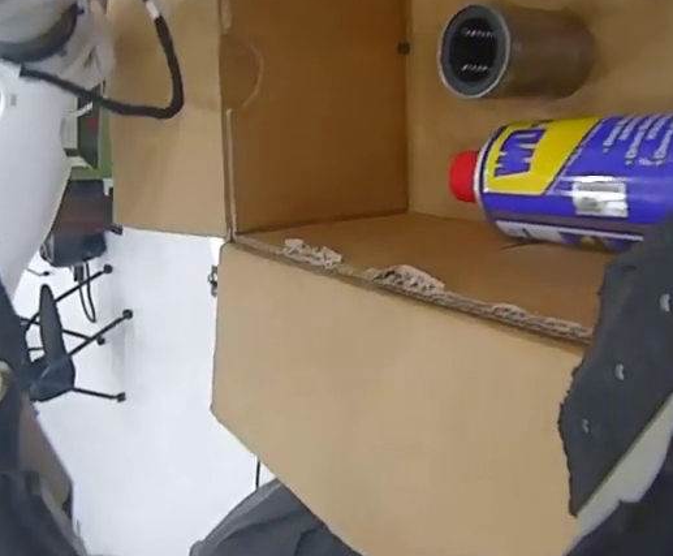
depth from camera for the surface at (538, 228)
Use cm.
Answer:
about 32.3 centimeters
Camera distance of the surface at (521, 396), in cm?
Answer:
about 21.7 centimeters
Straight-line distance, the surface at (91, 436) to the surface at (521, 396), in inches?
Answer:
about 166.0 inches
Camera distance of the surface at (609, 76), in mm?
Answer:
about 333 millimeters
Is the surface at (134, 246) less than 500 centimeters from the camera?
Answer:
yep
